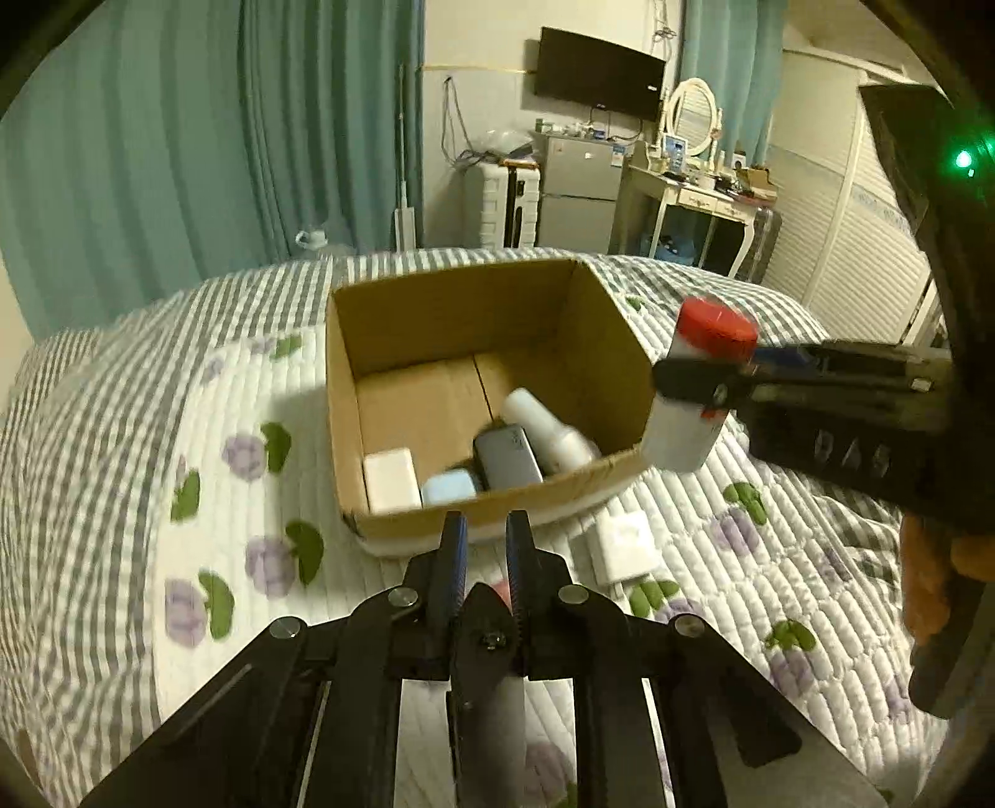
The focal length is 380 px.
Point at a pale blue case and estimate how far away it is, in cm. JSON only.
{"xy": [451, 486], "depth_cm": 28.1}
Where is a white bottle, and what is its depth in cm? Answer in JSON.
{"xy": [553, 432], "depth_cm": 30.1}
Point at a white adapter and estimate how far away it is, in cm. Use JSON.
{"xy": [624, 547], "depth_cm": 27.2}
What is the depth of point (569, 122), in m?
1.53
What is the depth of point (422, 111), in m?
1.44
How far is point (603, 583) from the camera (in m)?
0.27
